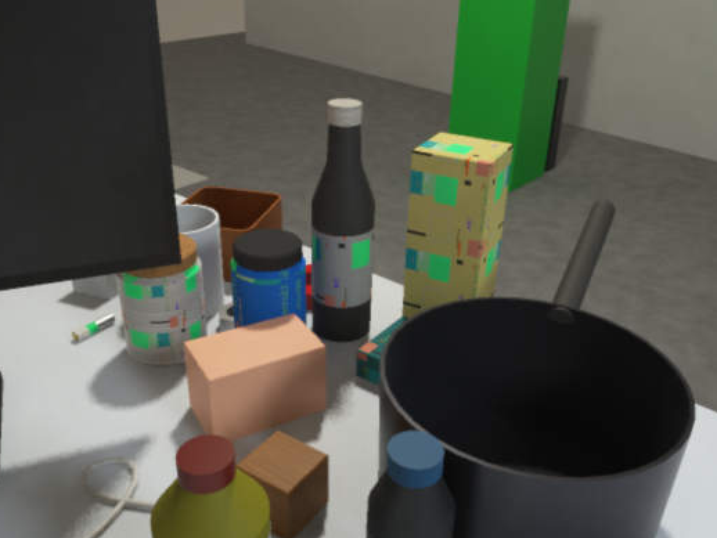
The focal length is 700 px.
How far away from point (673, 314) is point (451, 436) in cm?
160.1

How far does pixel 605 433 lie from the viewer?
548mm

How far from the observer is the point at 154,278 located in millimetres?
610

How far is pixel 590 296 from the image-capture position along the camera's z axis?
203.8 centimetres

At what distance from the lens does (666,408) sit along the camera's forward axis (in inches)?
18.81

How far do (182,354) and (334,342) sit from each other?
0.147 meters

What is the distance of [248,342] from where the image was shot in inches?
22.64

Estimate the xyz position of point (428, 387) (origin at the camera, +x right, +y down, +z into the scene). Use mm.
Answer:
(56, 95, 563)

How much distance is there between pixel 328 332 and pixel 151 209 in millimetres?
229

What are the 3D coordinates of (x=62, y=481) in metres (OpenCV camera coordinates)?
(-0.218, 0.158, 0.521)

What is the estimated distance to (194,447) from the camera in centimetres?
36.6

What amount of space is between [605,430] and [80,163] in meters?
0.443

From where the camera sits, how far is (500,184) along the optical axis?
0.640 m

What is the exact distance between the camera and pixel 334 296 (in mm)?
674

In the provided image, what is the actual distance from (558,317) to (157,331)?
0.346m

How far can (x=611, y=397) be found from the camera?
1.760 feet

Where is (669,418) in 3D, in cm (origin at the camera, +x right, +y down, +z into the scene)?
(20.9, 10.0, 47.3)

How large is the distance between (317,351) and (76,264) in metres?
0.198
